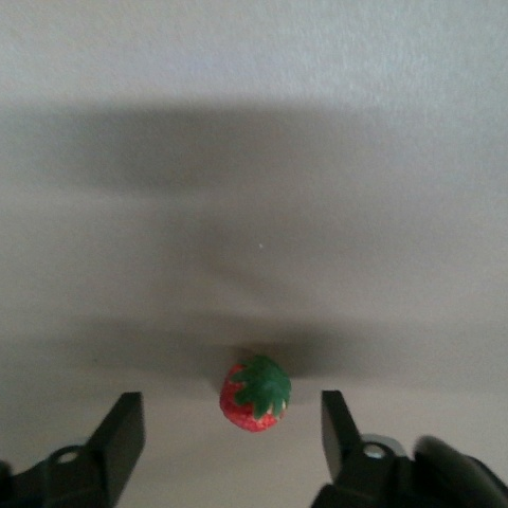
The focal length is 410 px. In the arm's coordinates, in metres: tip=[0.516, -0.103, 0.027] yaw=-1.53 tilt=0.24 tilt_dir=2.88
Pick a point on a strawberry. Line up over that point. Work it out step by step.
Strawberry: at (257, 386)
Where the gripper would land: (235, 370)
Gap right in the picture: about 0.011 m
Gap up in the picture: about -0.003 m
Picture right, in the arm's axes = (cos(yaw), sin(yaw)) = (cos(-1.53), sin(-1.53)) = (0.041, -0.999)
Picture up, in the arm's axes = (-sin(yaw), cos(yaw)) = (0.999, 0.041)
Move = gap right * picture right + gap up * picture up = 0.011 * (0.041, -0.999) + (-0.003) * (0.999, 0.041) = (-0.003, -0.011) m
Target = tip + move = (0.516, -0.103) + (-0.003, -0.011) = (0.513, -0.114) m
Length of the move = sqrt((-0.003)^2 + (-0.011)^2) = 0.011 m
Lined up already (within 0.02 m)? 0.011 < 0.02, so yes
